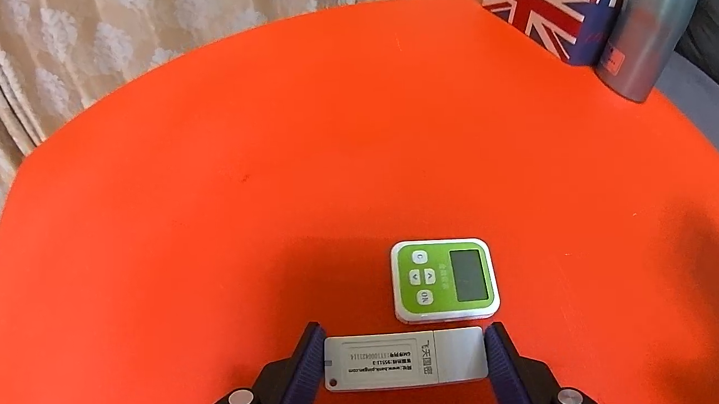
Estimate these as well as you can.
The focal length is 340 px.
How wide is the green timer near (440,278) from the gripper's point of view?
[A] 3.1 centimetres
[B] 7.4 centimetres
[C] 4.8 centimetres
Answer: C
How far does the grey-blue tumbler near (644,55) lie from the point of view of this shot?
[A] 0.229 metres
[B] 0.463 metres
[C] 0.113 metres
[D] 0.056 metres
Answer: A
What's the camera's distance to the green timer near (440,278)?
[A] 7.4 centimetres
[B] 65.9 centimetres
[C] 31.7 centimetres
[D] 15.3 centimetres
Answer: D
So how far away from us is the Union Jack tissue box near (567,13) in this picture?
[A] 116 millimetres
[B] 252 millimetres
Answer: B
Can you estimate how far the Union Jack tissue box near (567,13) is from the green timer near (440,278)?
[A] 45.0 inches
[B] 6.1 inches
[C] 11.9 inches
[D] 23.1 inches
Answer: C
